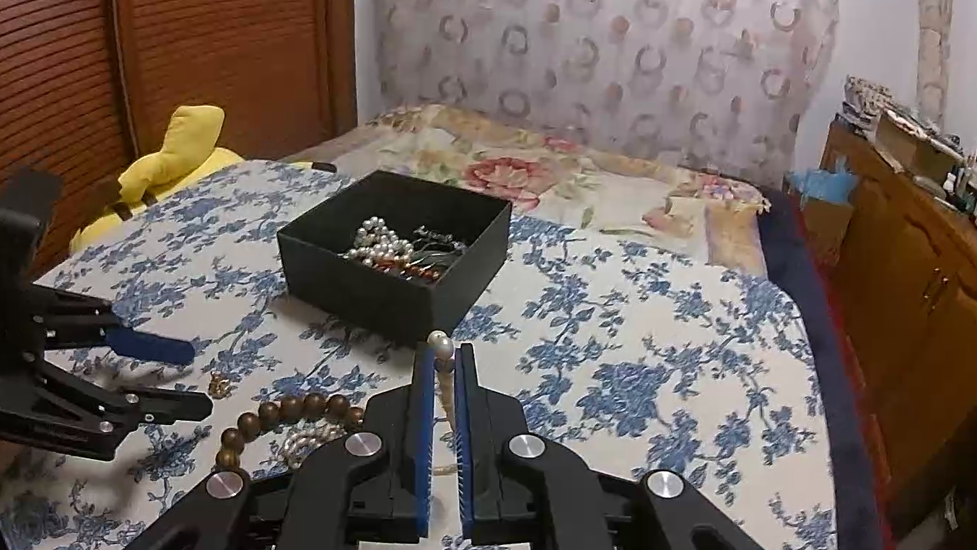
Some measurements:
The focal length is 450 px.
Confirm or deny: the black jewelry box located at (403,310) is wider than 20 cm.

No

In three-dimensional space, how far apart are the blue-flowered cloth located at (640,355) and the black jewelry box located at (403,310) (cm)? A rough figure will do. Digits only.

16

